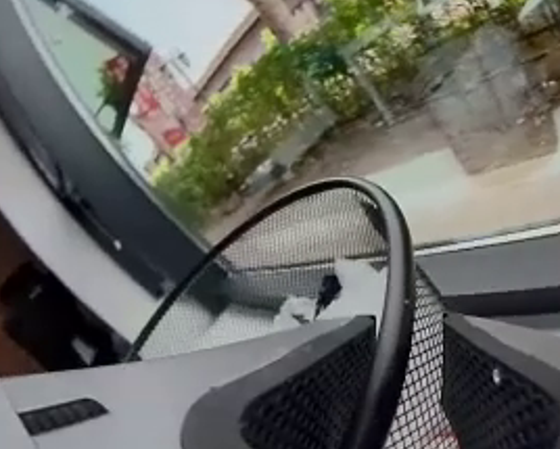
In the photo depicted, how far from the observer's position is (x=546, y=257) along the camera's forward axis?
24.2 centimetres

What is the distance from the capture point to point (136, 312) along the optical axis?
1.622 metres

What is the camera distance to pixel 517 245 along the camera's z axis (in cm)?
28.2

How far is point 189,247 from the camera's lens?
36.41 inches

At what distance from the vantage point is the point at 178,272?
0.918m

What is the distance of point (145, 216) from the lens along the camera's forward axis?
2.873 feet

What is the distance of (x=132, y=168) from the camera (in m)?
0.863

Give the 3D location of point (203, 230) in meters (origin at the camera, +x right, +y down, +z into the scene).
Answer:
(-0.213, 0.019, 0.937)

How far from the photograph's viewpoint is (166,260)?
90.1 centimetres

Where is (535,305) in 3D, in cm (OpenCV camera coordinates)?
(24.8, 9.7, 25.0)

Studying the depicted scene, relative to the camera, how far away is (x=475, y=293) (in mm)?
292
